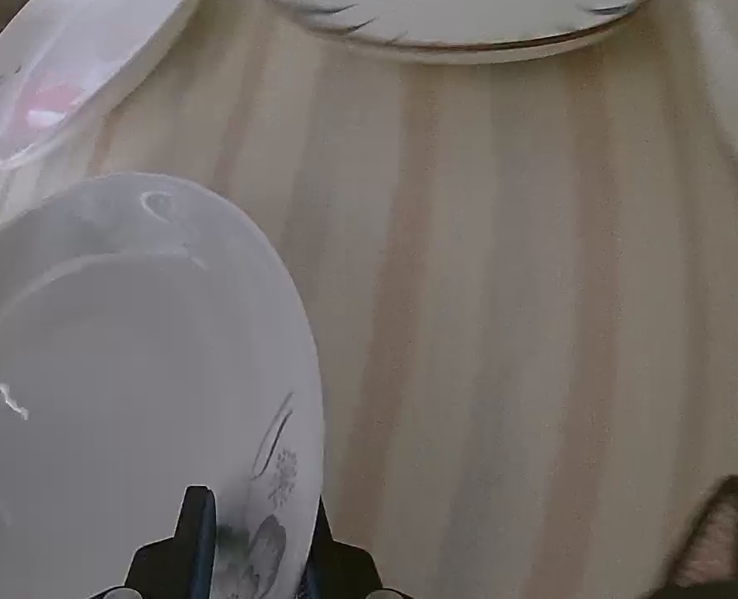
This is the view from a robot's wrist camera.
> Find a grey-flower plate. Give the pixel, then the depth in centimetres.
(x=105, y=423), 13.5 cm
> I'm checking: the surface at (x=197, y=178) further than 10 cm from the camera?
yes
> Could you tell me how far apart the surface at (x=421, y=157) and the surface at (x=215, y=311) really are in centimetres? Number only.
8.9
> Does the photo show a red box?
no
